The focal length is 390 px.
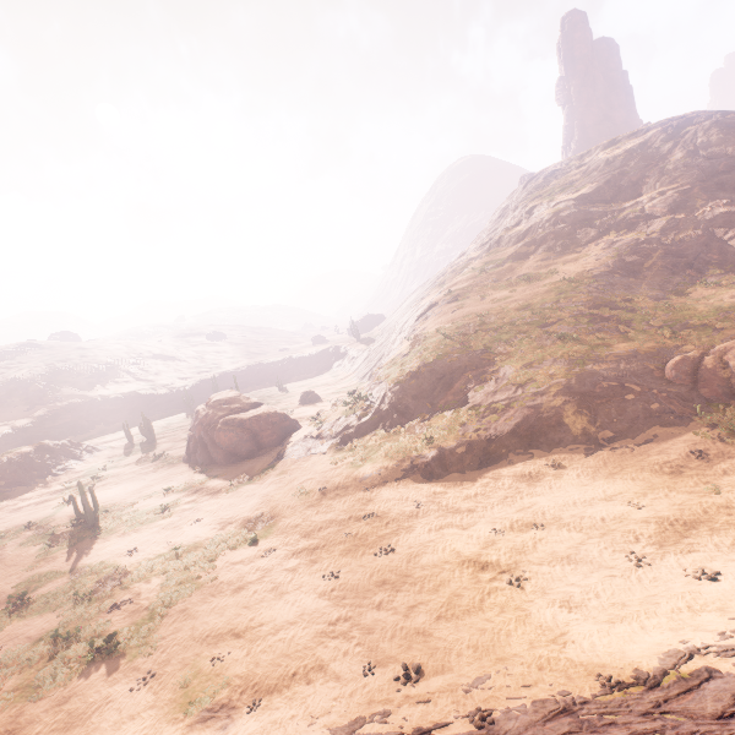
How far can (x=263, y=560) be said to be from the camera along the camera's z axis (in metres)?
16.3

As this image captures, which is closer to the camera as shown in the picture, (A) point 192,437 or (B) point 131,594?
(B) point 131,594

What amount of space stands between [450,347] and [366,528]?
14.9 m

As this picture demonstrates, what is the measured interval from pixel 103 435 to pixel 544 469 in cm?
6476

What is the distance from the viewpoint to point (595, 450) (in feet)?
58.9

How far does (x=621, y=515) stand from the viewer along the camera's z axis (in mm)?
13958

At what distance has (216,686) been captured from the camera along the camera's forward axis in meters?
10.7

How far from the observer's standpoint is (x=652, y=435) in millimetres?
17808

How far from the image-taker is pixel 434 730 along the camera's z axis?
764 centimetres

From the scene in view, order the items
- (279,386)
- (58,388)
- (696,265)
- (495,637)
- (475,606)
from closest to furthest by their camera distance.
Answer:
(495,637), (475,606), (696,265), (279,386), (58,388)

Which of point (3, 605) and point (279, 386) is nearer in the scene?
point (3, 605)

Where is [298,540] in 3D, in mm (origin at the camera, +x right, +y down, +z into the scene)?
(-3016, 7586, 17116)

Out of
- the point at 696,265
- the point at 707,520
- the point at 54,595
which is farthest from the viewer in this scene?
the point at 696,265

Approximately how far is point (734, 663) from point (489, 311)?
86.4 feet

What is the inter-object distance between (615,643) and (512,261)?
129ft

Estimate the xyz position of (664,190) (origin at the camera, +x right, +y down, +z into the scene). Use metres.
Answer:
(30.33, -18.03, 39.87)

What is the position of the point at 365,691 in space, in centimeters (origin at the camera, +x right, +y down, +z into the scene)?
(-4, 781, 942)

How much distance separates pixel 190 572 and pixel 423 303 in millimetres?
41544

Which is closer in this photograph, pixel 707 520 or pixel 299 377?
pixel 707 520

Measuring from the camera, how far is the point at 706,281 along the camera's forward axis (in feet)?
96.8

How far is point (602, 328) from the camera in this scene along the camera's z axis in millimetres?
25378

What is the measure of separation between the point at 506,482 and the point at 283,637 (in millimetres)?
11136

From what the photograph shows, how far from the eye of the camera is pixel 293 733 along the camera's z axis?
8.54 metres
